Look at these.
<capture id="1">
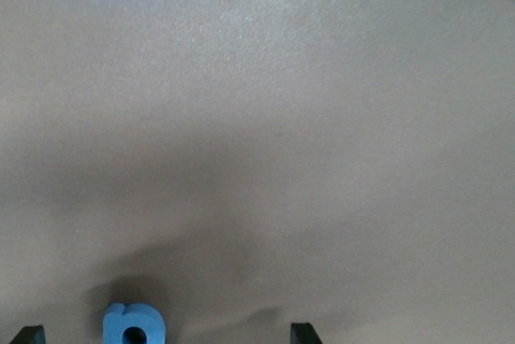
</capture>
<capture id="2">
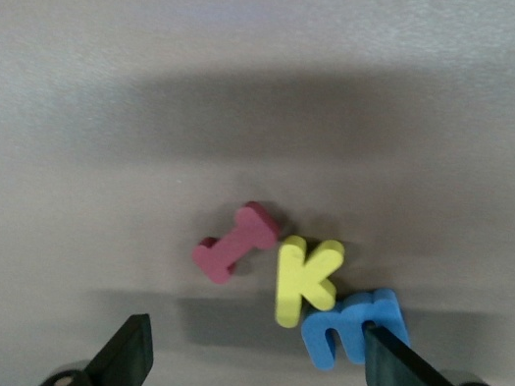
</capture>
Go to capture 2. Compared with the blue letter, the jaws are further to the left in the image.
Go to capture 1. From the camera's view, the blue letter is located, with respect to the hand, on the left.
